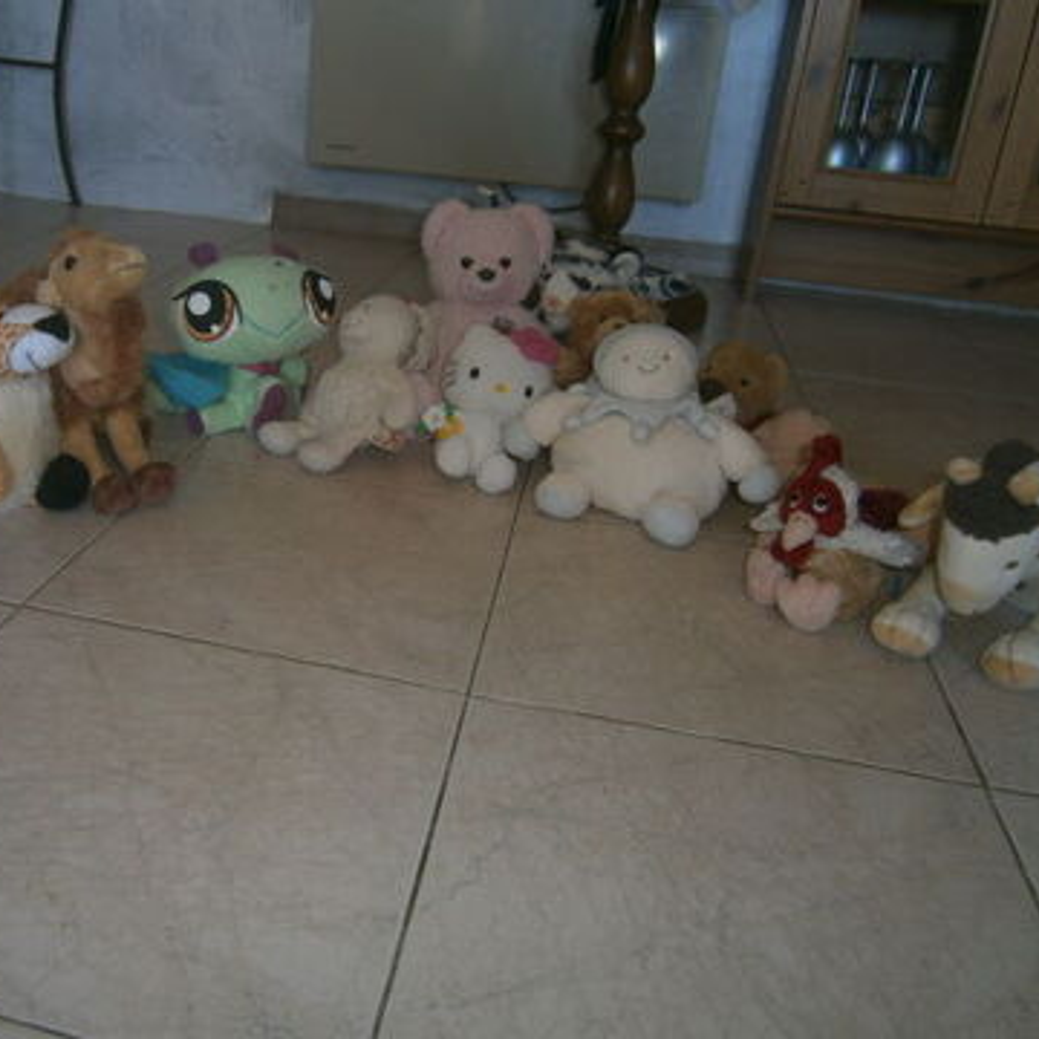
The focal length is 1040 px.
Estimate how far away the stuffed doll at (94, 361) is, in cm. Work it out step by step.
Opposite edges: (65, 233), (163, 499)
Real span ~ 26.6 cm
Apparent span = sqrt((163 - 65)**2 + (499 - 233)**2) = 283 px
Depth = focal length * real span / apparent span = 1040 * 26.6 / 283 = 97.8 cm
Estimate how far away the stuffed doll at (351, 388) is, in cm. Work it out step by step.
Opposite edges: (423, 308), (305, 469)
Real span ~ 20.7 cm
Apparent span = sqrt((423 - 305)**2 + (469 - 308)**2) = 200 px
Depth = focal length * real span / apparent span = 1040 * 20.7 / 200 = 107.6 cm
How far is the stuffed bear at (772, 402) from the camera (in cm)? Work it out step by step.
Opposite edges: (714, 344), (809, 447)
Real span ~ 15.1 cm
Apparent span = sqrt((809 - 714)**2 + (447 - 344)**2) = 140 px
Depth = focal length * real span / apparent span = 1040 * 15.1 / 140 = 112.2 cm
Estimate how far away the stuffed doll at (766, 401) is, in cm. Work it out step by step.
Opposite edges: (710, 349), (806, 452)
Real span ~ 15.3 cm
Apparent span = sqrt((806 - 710)**2 + (452 - 349)**2) = 141 px
Depth = focal length * real span / apparent span = 1040 * 15.3 / 141 = 112.9 cm
